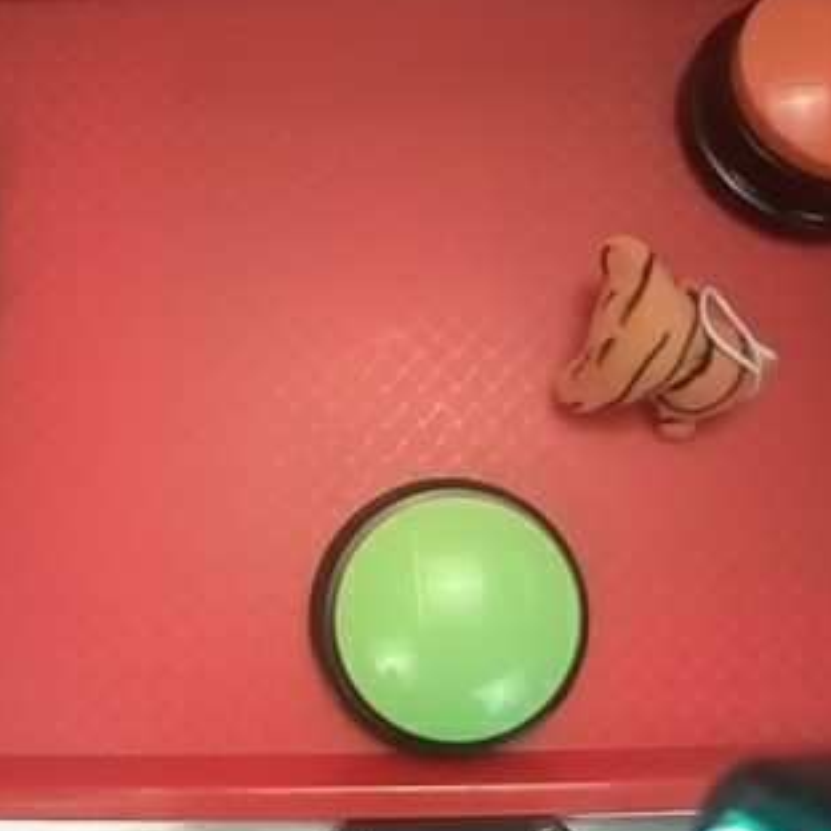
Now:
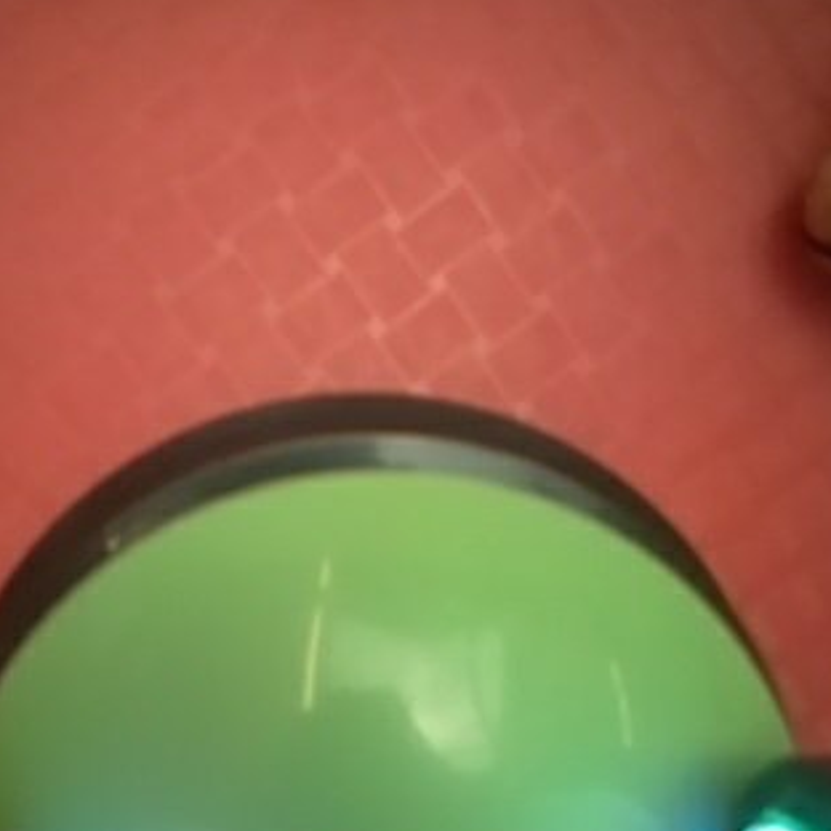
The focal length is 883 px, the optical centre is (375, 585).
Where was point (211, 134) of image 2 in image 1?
[357, 407]
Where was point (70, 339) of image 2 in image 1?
[323, 480]
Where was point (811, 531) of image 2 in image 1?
[585, 498]
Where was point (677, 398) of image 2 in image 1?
[527, 462]
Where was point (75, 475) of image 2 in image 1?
[332, 524]
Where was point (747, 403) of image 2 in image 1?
[552, 459]
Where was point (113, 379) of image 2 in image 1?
[339, 491]
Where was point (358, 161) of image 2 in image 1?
[406, 406]
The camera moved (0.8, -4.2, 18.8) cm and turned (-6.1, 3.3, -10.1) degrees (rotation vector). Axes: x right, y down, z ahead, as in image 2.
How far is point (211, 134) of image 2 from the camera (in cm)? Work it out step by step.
Same point in image 1: (357, 407)
Lens distortion: too large to triangulate
Depth by eye ≈ 9.3 cm
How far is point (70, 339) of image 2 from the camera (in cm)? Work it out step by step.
Same point in image 1: (323, 480)
Lens distortion: small
Without the rotation = (323, 480) rotated by (6.1, -3.3, 10.1) degrees = (299, 371)
Disparity in x = 299 - 70 = 229 px
Pixels from centre = 299 - 375 = -76 px
Depth = (focal length · move right - pixels from centre · move ahead) / disparity = (883 · 0.8 - (-76) · 18.8) / 229 = (706.4 - (-1428.8)) / 229 = 2135.2 / 229 = 9.3 cm
